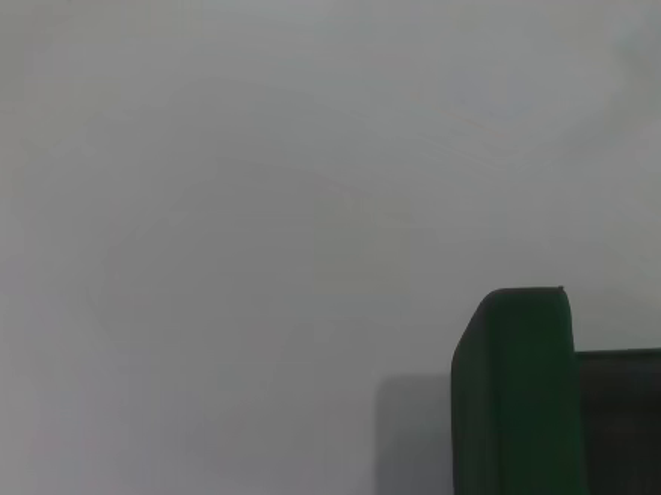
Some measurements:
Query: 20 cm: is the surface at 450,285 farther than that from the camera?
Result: Yes.
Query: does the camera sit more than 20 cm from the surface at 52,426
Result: Yes.
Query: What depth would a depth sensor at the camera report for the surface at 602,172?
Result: 27.5 cm.
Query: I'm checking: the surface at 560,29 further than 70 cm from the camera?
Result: No.
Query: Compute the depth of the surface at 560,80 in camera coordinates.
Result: 28.8 cm.
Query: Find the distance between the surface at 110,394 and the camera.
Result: 27.8 cm.
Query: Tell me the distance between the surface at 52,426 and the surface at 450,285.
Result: 12.8 cm.
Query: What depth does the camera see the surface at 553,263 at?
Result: 26.8 cm.
